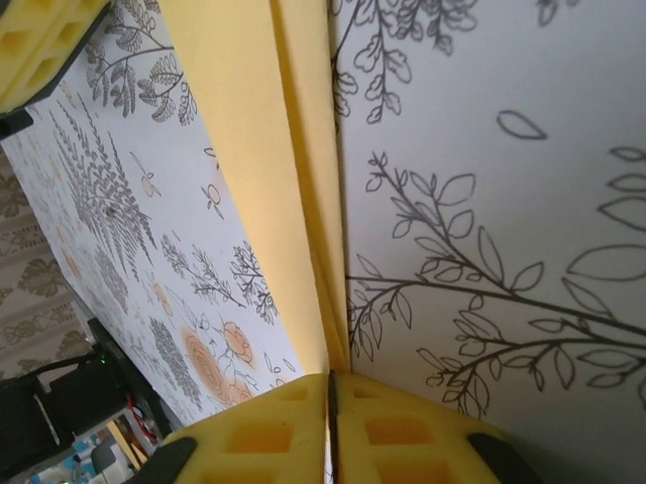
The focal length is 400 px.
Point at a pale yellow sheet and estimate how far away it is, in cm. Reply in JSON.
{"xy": [254, 57], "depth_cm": 6.9}
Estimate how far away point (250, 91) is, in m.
0.074
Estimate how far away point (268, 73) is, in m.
0.069
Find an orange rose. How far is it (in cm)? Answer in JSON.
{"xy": [236, 340], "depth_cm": 13.8}
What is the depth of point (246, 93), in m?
0.075
